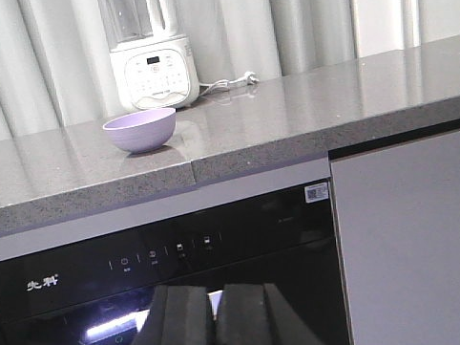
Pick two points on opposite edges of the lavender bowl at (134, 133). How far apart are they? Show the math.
Actual span ≈ 11.4 cm
Endpoints: (111, 139), (175, 123)
Span in pixels = √((175 − 111)² + (139 − 123)²) = 66 px
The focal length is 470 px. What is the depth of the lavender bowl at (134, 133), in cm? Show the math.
Distance from the camera = focal length × actual span / span in pixels = 470 × 11.4 / 66 = 81.2 cm
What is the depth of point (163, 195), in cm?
75.8
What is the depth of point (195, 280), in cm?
81.4
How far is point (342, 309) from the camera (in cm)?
87.7
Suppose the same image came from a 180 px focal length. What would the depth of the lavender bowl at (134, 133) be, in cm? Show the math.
Distance from the camera = focal length × actual span / span in pixels = 180 × 11.4 / 66 = 31.1 cm
